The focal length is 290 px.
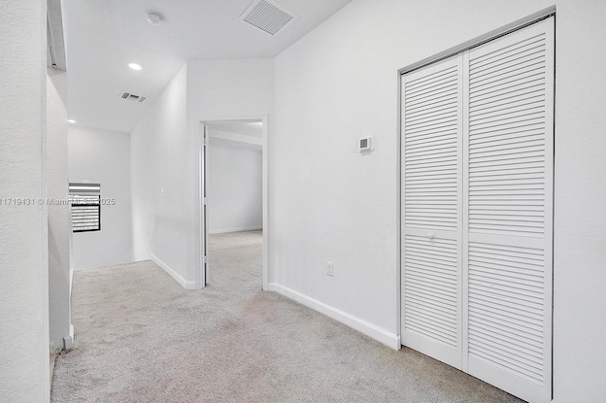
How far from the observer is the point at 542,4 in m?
1.42

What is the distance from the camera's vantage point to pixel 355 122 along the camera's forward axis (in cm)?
231

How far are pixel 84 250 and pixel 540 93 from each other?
8.05 meters

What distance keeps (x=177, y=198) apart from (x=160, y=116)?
5.00 feet

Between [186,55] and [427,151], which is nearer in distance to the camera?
[427,151]

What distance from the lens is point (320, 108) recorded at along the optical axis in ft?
8.64

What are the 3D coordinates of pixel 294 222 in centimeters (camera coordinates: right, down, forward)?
(-8, 22, 296)

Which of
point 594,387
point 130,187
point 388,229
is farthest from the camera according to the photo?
point 130,187

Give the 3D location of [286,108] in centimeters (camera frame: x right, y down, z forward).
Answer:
(-18, -98, 305)

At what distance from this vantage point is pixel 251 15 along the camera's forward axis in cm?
247

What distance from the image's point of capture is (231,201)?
891 centimetres

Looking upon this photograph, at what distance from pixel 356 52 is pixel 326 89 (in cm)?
40

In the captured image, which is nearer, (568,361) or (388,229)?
(568,361)

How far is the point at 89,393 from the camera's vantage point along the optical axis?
1.58 meters

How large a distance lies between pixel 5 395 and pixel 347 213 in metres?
2.06

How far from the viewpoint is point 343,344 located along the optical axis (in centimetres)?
210

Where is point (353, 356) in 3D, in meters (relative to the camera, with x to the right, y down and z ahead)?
(0.33, 1.04, 1.94)

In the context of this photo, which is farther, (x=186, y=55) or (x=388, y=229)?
(x=186, y=55)

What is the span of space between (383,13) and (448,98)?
2.71 ft

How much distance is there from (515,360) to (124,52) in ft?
13.9

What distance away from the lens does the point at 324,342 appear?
2130 mm

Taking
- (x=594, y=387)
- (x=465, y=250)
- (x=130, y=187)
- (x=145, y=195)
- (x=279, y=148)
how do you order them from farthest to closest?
1. (x=130, y=187)
2. (x=145, y=195)
3. (x=279, y=148)
4. (x=465, y=250)
5. (x=594, y=387)

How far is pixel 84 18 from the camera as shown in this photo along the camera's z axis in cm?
256
